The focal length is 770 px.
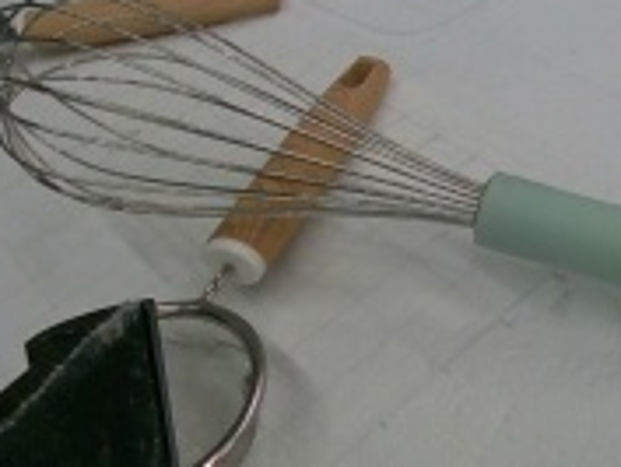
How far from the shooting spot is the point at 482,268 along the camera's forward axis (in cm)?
23.6

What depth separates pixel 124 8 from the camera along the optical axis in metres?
0.384

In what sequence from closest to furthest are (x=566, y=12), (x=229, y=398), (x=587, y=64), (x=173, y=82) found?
(x=229, y=398) → (x=587, y=64) → (x=566, y=12) → (x=173, y=82)

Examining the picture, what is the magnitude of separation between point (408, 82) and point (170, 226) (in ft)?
0.366

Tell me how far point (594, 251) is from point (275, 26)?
22.4 centimetres

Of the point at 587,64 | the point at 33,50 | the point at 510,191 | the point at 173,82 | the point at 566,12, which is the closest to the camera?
the point at 510,191

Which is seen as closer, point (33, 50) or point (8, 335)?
point (8, 335)

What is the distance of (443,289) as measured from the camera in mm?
234

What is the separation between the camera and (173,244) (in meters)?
0.282

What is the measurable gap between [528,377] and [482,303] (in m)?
0.030

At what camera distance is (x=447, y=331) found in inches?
8.76

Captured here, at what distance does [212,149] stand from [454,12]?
0.413 feet

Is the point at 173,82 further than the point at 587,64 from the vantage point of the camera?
Yes

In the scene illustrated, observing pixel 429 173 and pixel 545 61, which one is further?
pixel 545 61

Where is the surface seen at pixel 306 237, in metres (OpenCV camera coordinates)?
(0.000, 0.001, 0.267)

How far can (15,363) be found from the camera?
0.856 ft

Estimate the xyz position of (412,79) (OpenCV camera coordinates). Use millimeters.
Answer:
(43, -63, 318)

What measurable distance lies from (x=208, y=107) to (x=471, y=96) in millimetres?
112

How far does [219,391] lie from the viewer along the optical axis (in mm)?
230

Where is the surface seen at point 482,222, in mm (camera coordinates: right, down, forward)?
(47, -3, 206)

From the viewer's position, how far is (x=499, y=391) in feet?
0.668

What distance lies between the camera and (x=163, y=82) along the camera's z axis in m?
0.361

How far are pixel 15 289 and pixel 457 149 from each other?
163 mm
